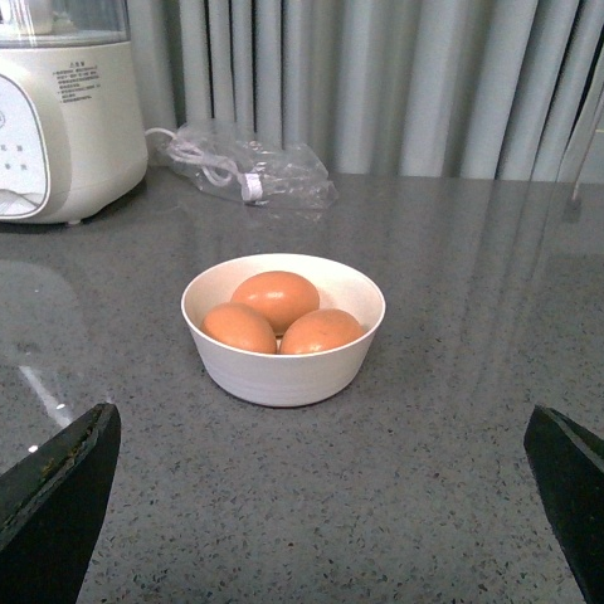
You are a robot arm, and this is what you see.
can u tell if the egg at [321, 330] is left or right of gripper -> Confirmed: right.
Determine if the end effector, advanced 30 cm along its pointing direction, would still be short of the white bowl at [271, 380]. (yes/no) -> No.
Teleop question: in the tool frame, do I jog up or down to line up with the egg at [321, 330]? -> In the end effector's frame, the vertical direction toward the egg at [321, 330] is down.
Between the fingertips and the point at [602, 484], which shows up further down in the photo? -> In the photo, the point at [602, 484] appears further down.
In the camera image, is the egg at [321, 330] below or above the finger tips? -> The egg at [321, 330] appears above the finger tips in the camera image.
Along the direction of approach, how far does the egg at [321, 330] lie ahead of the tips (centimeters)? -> The egg at [321, 330]: 15.3 cm.
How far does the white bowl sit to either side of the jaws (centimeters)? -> Maybe 1.0 cm to the left.
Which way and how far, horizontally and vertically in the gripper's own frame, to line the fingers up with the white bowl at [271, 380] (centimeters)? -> Go 1.0 cm to the left and 9.3 cm down.
